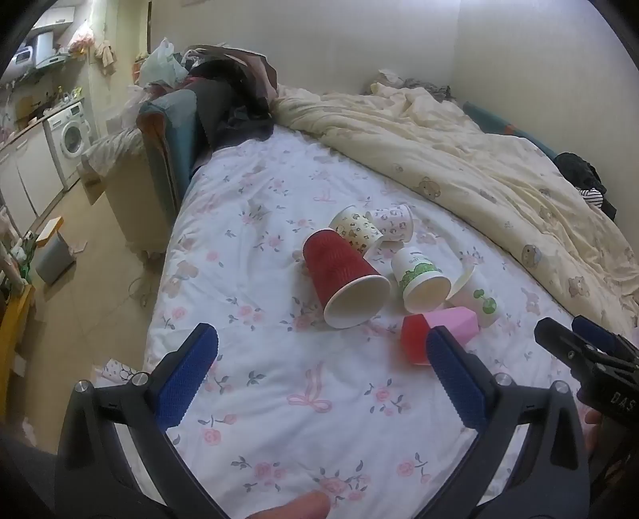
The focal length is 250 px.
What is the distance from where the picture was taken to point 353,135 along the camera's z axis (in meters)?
0.637

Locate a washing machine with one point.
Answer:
[72,136]

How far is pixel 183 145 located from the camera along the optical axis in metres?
0.427

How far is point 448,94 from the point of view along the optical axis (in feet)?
4.136

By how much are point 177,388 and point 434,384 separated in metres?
0.288

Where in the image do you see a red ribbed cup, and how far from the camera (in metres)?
[344,280], 0.262 metres

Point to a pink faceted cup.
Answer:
[451, 323]

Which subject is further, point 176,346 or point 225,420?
point 176,346

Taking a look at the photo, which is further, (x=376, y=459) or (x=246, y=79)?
(x=246, y=79)

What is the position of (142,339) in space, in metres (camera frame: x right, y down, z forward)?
(-0.638, 0.297, 0.673)

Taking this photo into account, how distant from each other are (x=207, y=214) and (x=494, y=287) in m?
0.531

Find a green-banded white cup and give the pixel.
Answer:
(419,280)

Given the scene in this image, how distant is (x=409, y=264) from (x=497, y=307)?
0.155 meters

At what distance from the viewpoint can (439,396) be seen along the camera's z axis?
23.8 cm

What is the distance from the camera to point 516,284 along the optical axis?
366mm

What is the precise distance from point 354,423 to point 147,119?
22.57 inches

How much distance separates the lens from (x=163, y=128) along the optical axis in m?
0.347

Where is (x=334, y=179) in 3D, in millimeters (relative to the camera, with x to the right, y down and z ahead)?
(32, -181, 562)

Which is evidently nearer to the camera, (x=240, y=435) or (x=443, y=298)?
(x=240, y=435)

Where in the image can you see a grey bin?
(54, 260)

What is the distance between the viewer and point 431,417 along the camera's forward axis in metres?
0.220

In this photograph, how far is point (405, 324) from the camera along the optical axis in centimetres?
28.0
